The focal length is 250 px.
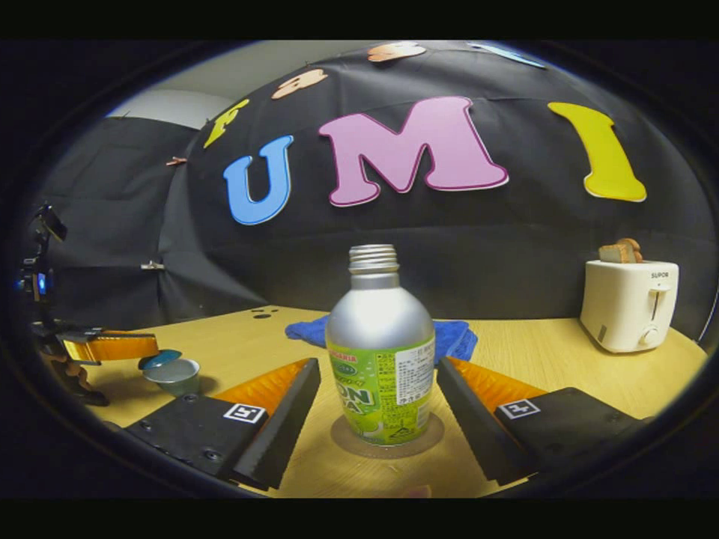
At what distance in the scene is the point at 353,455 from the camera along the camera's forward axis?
148 millimetres

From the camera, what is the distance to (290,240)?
63.9cm

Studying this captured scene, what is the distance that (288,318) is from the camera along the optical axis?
2.059 feet

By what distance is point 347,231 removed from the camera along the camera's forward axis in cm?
56.6

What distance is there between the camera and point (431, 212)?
47.3 centimetres

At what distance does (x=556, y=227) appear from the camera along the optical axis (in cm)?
36.6

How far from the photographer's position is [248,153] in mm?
645

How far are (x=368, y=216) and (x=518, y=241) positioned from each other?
336 mm

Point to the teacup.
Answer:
[174,375]

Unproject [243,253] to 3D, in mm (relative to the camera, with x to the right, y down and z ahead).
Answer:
(-383, -61, 718)

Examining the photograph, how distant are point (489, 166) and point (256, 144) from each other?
0.689m

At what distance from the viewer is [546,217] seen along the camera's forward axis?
0.372 m

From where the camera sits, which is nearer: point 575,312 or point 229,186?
point 575,312

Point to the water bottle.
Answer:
(380,359)

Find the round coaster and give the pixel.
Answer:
(388, 451)

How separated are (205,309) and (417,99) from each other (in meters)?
0.966

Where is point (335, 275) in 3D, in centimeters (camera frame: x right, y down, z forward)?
(-6.0, 1.8, 60.6)

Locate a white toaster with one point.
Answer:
(628, 303)

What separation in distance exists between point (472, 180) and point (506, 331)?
14.03 inches

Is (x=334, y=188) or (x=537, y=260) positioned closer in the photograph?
(x=537, y=260)
